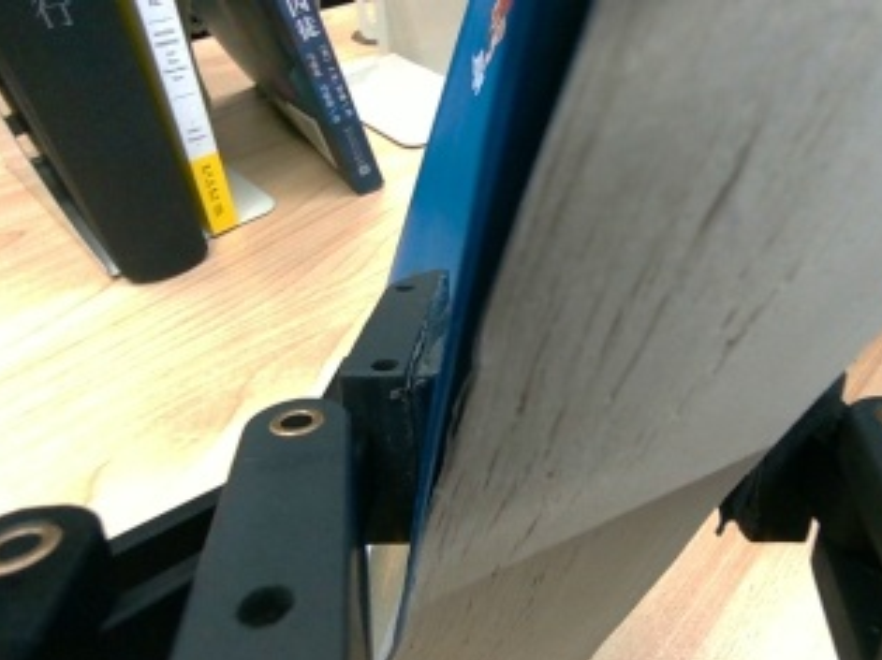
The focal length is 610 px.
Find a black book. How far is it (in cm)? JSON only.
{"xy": [99, 127], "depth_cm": 21.9}
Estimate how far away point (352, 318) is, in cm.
25.5
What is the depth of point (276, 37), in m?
0.270
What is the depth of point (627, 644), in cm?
16.9
